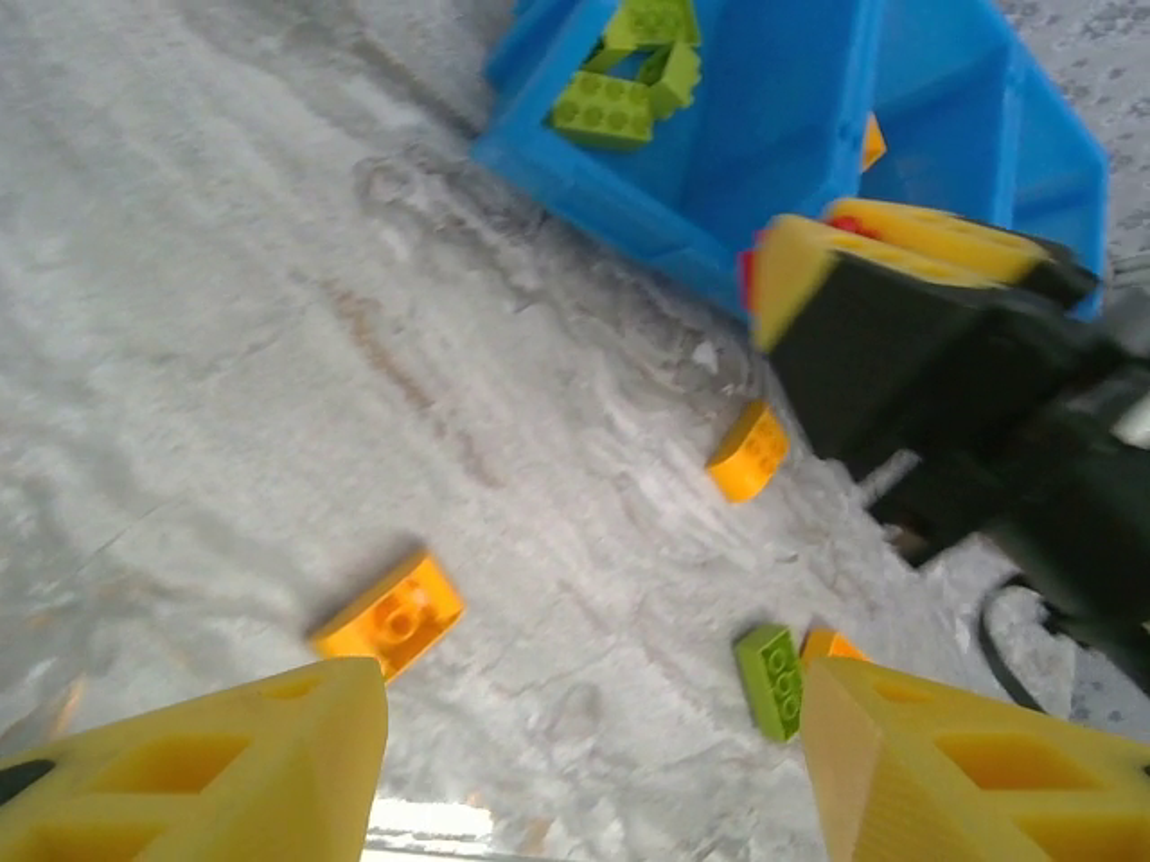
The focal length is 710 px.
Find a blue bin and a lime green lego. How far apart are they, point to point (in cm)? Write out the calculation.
Blue bin: pixel (989, 144), depth ≈ 44.6 cm
Lime green lego: pixel (764, 654), depth ≈ 42.6 cm
Difference across the image ≈ 35.2 cm
Depth difference = 44.6 - 42.6 = 2.0 cm
Total distance = √(difference across the image² + depth difference²) = √(35.2² + 2.0²) = 35.3 cm
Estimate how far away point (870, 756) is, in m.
0.072
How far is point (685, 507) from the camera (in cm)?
41.8
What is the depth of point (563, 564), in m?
0.367
